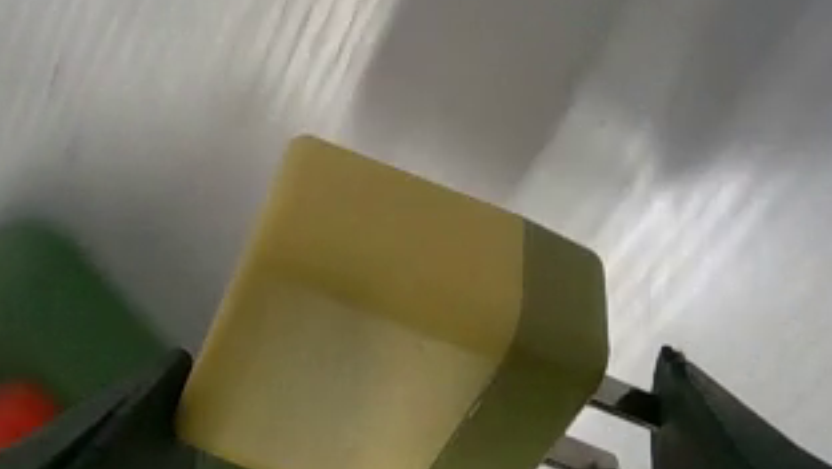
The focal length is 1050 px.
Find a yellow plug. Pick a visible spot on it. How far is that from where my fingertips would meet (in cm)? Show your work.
Where the fingertips would meet: pixel (421, 380), depth ~ 14.9 cm
Yellow plug: pixel (398, 337), depth ~ 11.9 cm
Forward = object depth - fingertip depth = 11.9 - 14.9 = -3.0 cm
Right of the fingertips ~ -0.1 cm
Down from the fingertips ~ -0.9 cm
Straight-line distance = sqrt(forward**2 + right**2 + down**2) = sqrt((-3.0)**2 + (-0.1)**2 + (-0.9)**2) = 3.1 cm
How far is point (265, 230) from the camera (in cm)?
11.9
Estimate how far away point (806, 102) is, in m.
0.156
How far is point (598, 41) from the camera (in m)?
0.157
